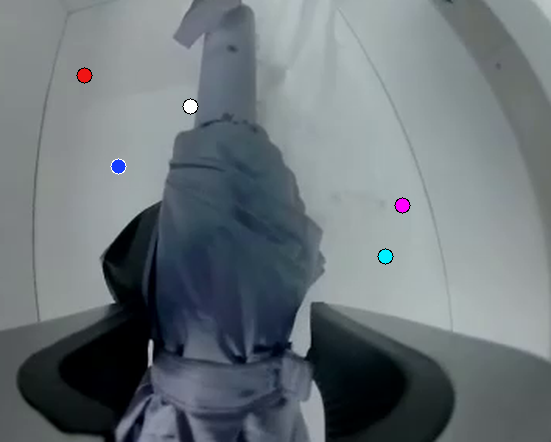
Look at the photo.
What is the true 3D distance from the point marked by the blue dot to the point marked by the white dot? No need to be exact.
63 millimeters
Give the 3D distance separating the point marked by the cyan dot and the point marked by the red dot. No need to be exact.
263 millimeters
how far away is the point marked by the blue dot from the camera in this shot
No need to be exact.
127 millimeters
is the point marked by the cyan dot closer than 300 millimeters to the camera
yes
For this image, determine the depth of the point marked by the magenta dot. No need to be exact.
163 millimeters
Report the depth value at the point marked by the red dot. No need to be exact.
126 millimeters
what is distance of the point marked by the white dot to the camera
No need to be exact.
140 millimeters
